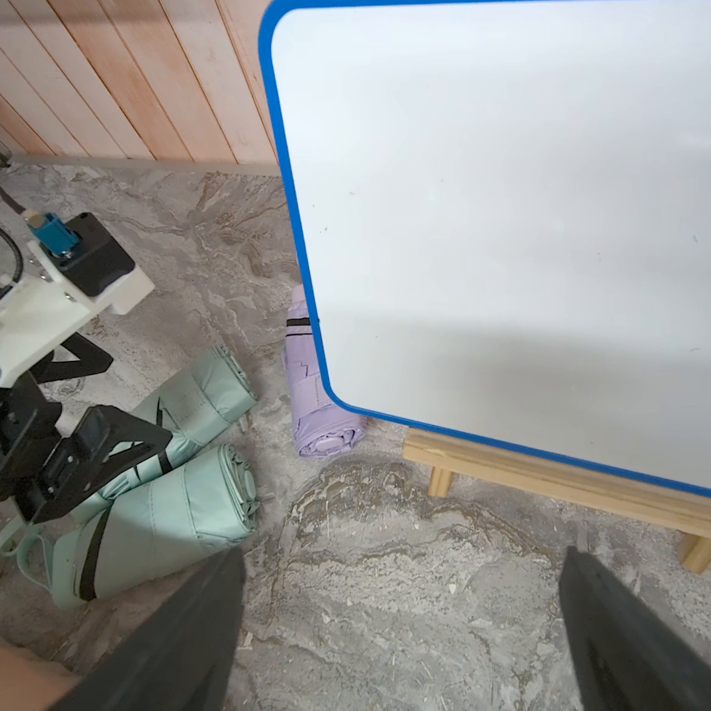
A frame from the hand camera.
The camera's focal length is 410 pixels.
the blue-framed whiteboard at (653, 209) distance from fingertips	15.3 centimeters
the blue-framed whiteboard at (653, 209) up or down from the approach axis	up
